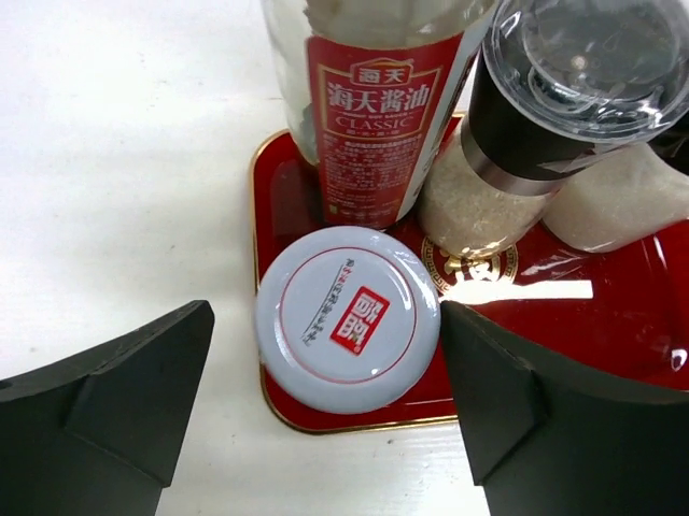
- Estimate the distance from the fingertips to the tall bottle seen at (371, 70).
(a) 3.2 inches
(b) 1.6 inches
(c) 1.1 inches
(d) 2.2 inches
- (a)
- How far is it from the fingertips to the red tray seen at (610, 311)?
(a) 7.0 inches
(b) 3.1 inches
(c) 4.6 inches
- (a)
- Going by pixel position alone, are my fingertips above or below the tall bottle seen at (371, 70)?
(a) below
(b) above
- (a)
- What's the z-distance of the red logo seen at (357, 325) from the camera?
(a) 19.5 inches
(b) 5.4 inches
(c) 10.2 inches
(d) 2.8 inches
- (b)
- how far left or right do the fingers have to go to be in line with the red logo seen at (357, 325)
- Right: 0.5 inches.
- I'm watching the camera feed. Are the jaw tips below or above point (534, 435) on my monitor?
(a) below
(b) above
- (b)
